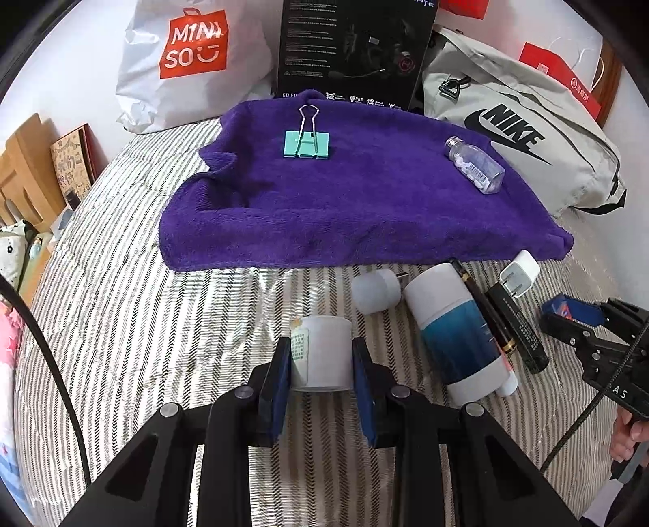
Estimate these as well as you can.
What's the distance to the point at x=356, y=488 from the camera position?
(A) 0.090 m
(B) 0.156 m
A
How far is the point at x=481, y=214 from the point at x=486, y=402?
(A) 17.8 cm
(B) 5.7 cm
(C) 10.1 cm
A
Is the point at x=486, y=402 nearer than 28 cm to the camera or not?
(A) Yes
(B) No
A
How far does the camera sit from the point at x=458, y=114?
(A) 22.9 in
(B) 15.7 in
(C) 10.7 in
C
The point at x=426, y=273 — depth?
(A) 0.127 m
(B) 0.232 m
A
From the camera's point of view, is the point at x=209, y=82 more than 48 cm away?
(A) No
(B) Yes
A
